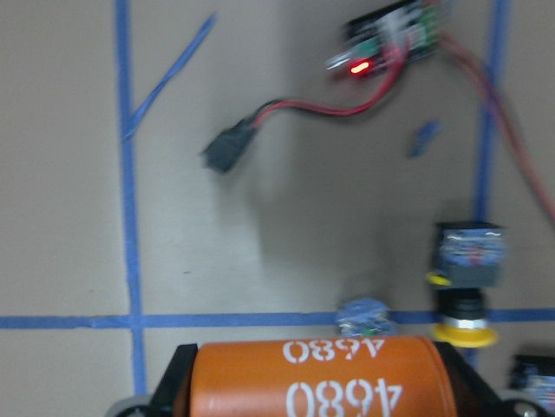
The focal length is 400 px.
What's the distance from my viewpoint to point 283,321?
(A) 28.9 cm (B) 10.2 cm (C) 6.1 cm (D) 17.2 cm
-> (A) 28.9 cm
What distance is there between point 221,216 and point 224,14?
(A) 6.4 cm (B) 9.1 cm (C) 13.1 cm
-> (C) 13.1 cm
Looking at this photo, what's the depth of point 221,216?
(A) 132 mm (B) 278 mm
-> (B) 278 mm
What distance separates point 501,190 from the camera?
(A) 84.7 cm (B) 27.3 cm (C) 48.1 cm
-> (B) 27.3 cm
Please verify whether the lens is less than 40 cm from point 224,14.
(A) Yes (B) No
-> (A) Yes
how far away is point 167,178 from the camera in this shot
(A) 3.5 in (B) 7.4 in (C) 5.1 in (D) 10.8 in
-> (D) 10.8 in
